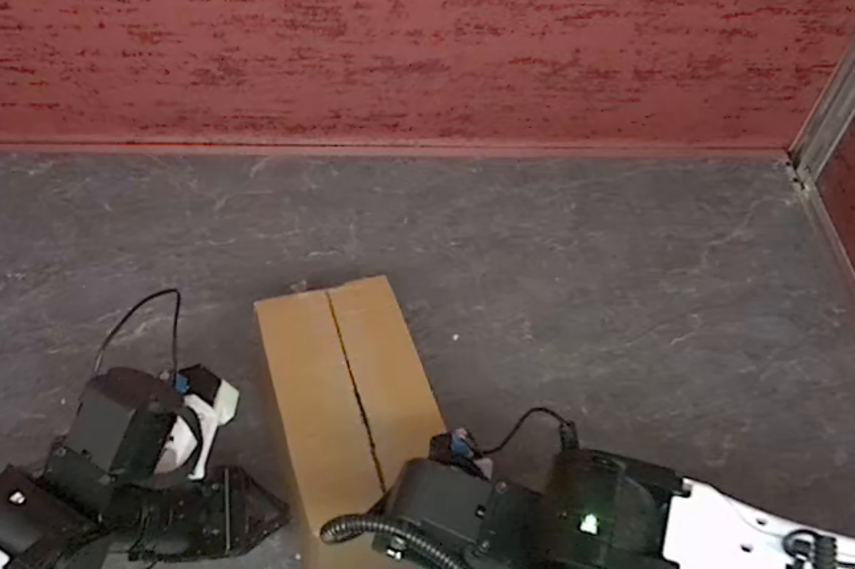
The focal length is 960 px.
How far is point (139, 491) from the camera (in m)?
0.673
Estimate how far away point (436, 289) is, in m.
1.095
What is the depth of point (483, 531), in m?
0.531
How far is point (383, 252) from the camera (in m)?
1.134
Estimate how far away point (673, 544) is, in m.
0.470
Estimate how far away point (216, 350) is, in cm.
107.4
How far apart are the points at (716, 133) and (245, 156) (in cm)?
61.8
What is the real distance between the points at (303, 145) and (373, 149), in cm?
9.3
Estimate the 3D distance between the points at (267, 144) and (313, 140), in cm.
6.2
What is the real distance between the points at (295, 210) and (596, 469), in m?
0.718
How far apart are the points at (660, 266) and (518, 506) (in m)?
0.666
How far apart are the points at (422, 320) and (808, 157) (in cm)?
59.0
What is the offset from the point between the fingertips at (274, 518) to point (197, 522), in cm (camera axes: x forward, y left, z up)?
-9.2, 5.3, 2.4
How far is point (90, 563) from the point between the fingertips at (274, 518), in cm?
22.0
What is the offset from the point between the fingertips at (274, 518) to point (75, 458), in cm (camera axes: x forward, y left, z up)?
-16.5, 12.4, 8.7
